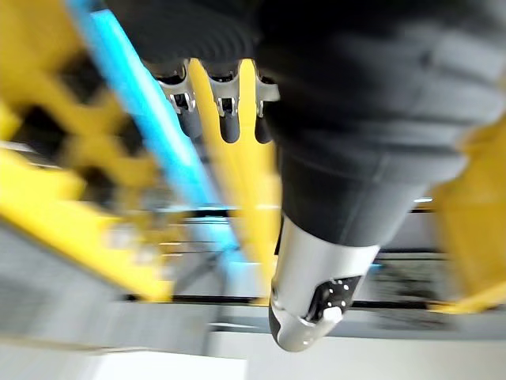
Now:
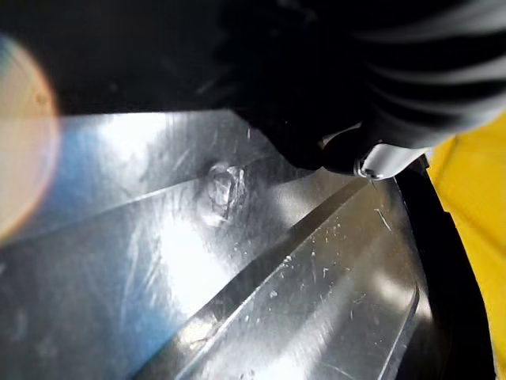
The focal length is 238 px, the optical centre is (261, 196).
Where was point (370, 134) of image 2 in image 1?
moved
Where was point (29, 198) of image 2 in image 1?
out of view
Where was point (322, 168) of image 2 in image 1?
out of view
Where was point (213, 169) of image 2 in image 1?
out of view
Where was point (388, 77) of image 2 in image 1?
moved
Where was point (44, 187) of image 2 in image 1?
out of view
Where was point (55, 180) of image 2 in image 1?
out of view
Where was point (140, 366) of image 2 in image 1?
out of view
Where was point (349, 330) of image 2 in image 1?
out of view
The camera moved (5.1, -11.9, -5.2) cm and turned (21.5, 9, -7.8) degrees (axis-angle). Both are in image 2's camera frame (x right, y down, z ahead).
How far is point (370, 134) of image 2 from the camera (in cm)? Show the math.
Match in image 1: it moved, so can't triangulate
Depth ~ 10.0 cm
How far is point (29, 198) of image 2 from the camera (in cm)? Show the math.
Match in image 1: out of view, so can't triangulate
Depth ~ 7.8 cm
